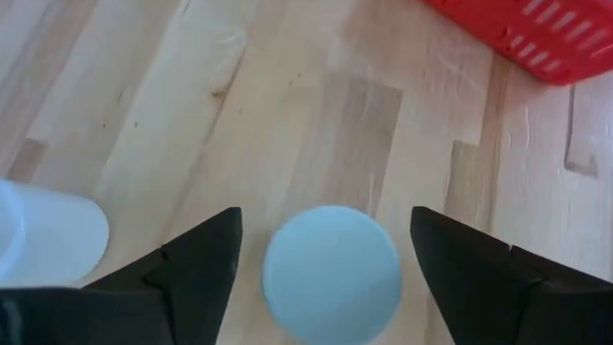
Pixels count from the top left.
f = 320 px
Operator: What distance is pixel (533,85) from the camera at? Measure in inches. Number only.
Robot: 6.7
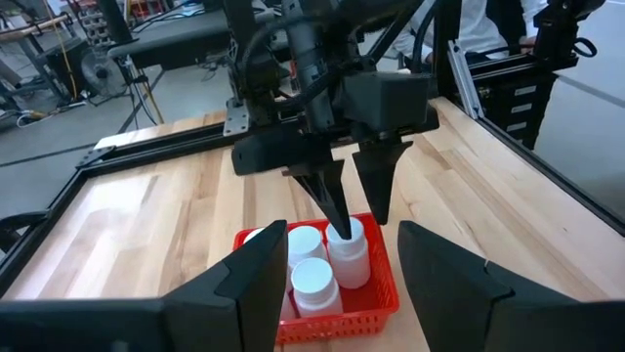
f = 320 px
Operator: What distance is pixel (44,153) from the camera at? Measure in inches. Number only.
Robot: 104.0
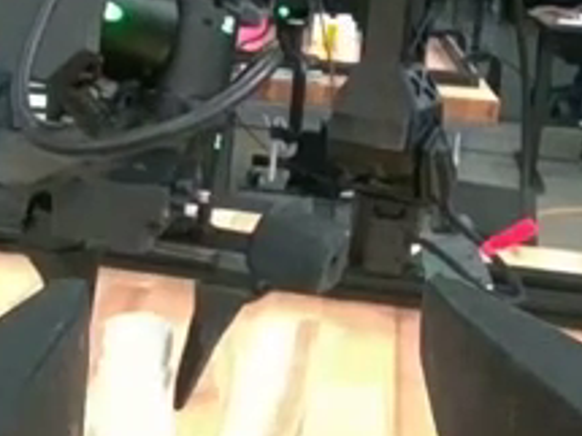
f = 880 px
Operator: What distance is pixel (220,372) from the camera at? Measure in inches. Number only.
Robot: 22.4
